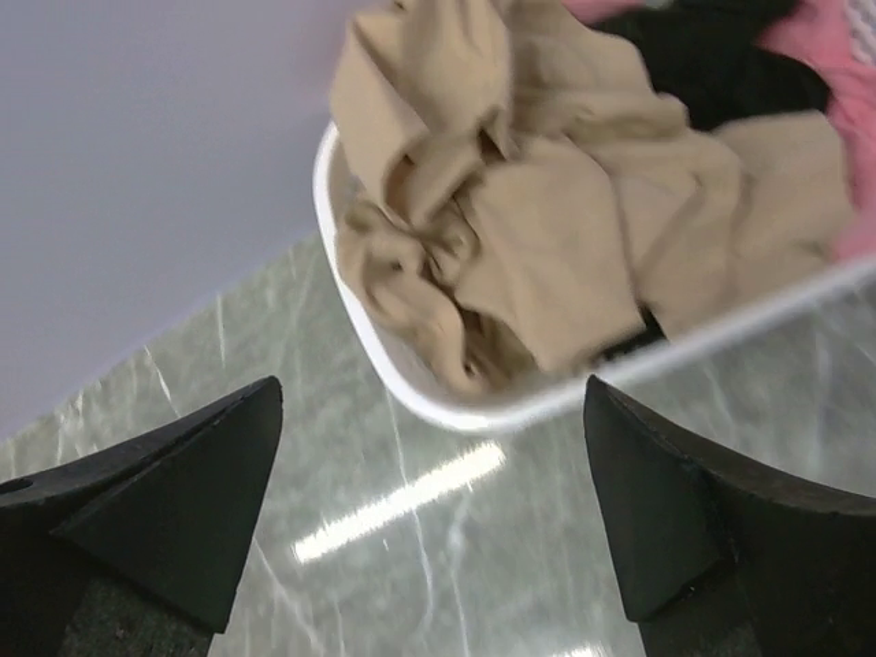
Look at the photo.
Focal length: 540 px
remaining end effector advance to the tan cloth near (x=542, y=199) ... 162 millimetres
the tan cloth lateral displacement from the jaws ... right: 55 millimetres
